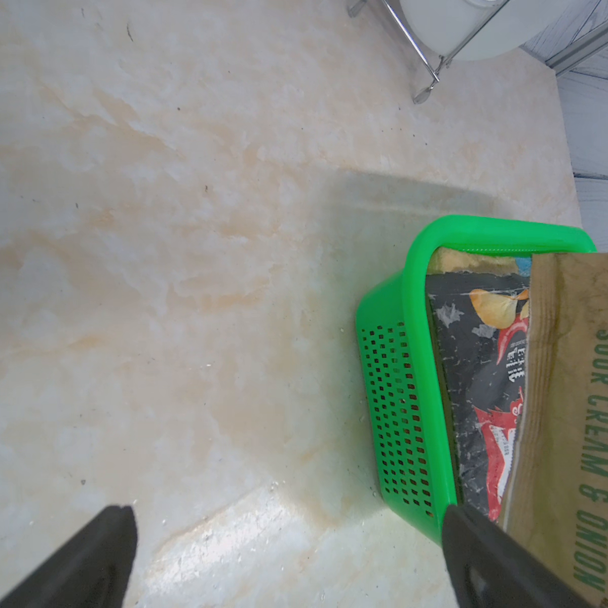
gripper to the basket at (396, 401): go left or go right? For the basket at (396, 401), it's right.
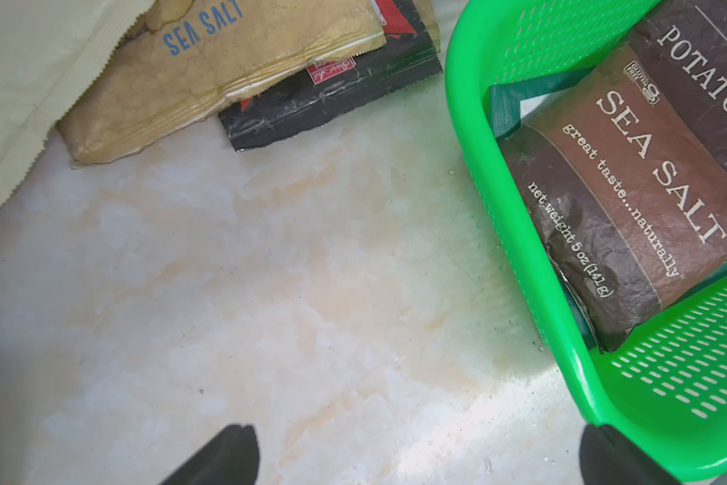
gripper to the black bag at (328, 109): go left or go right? For the black bag at (328, 109), it's left.
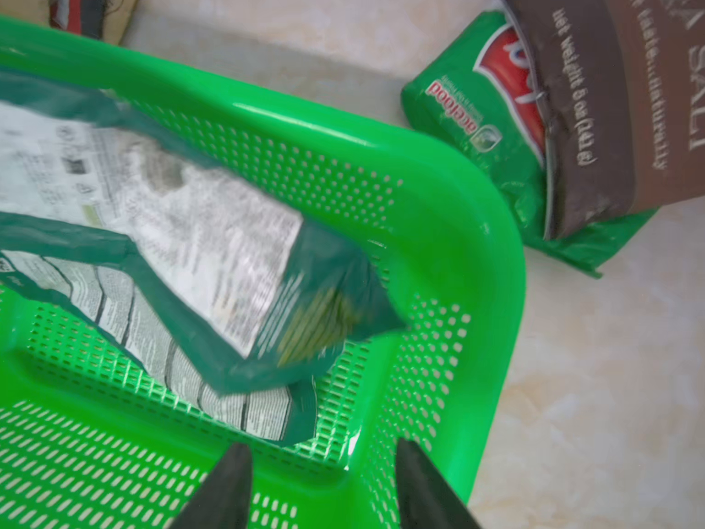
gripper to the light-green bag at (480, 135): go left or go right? For the light-green bag at (480, 135), it's right.
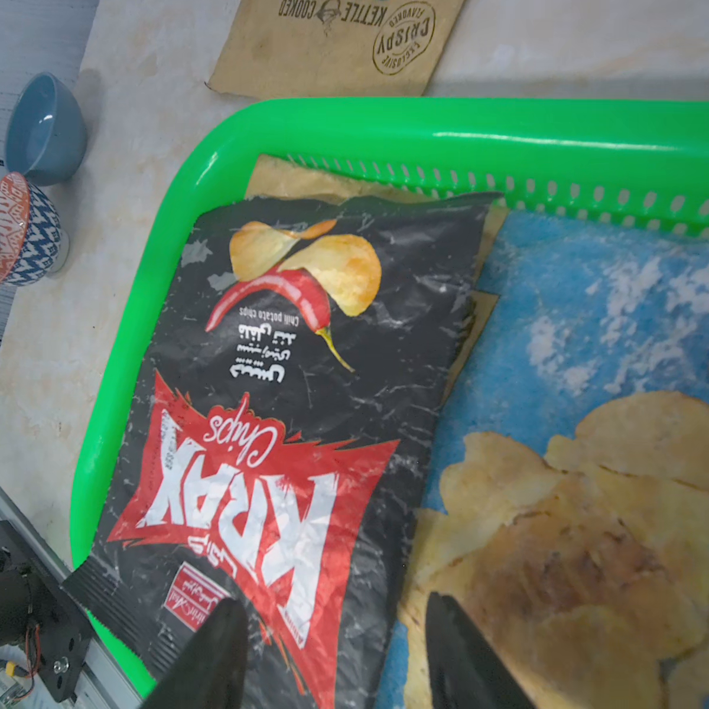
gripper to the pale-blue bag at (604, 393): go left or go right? For the pale-blue bag at (604, 393), it's right.
